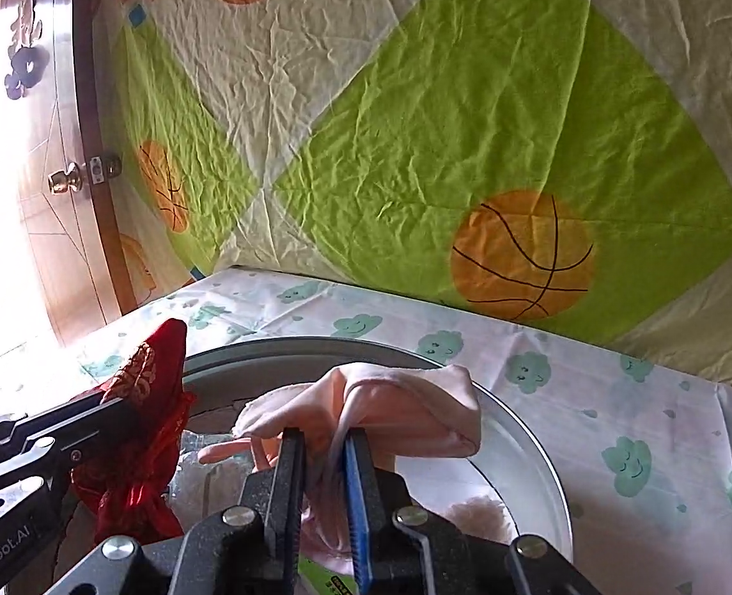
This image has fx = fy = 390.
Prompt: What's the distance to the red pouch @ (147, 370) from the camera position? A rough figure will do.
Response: 0.16 metres

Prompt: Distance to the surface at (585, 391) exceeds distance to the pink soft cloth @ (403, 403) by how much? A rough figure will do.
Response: 0.19 metres

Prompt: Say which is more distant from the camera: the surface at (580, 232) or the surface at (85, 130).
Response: the surface at (85, 130)

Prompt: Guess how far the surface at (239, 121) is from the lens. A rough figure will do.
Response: 0.46 metres

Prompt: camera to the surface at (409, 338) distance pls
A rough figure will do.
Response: 0.40 metres

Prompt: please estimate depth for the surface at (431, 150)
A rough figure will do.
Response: 0.36 metres

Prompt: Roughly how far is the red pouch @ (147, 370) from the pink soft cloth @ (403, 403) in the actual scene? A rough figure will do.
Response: 0.12 metres

